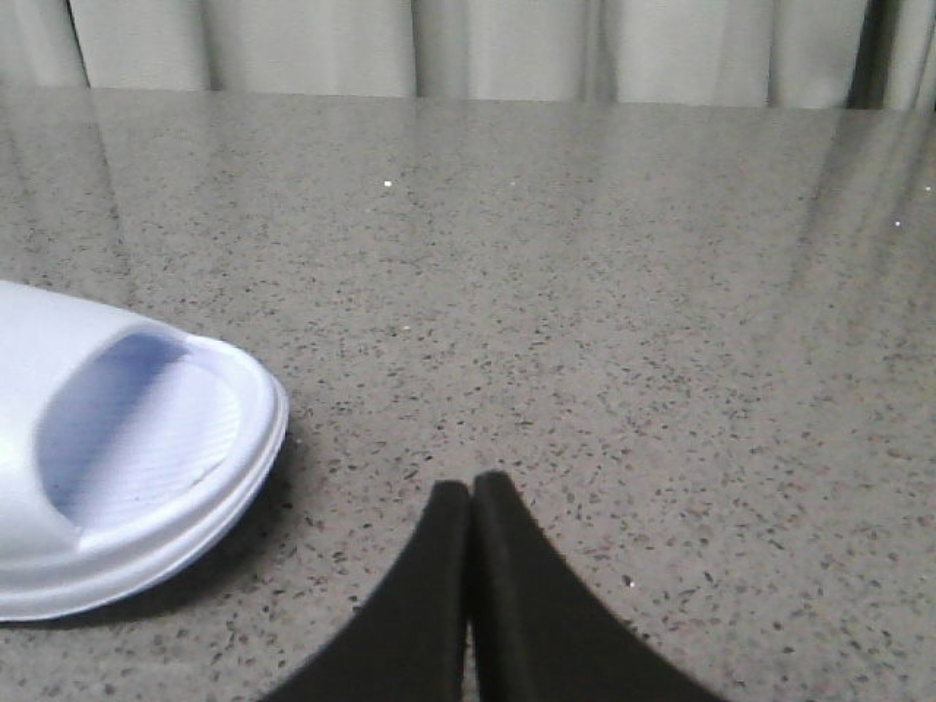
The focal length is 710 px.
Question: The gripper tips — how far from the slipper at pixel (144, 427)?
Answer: around 12.0 cm

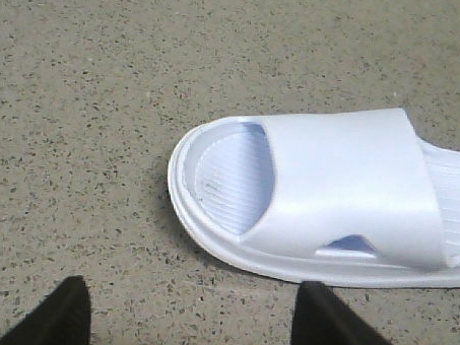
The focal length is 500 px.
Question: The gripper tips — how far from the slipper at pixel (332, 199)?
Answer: around 13.9 cm

